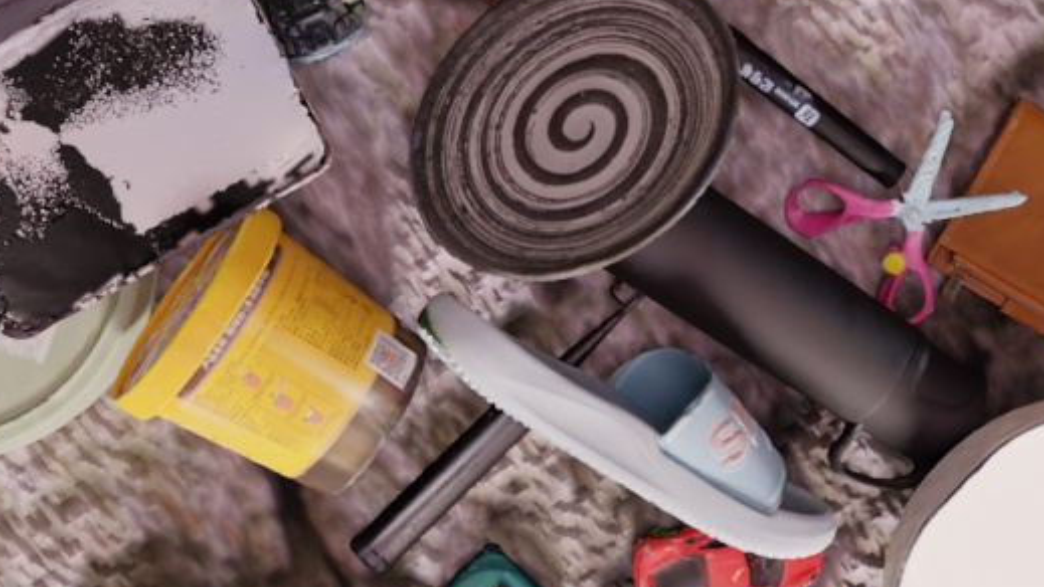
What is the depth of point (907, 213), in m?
0.972
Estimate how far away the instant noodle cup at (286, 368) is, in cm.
91.1
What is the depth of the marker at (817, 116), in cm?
98.0
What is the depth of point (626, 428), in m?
0.906
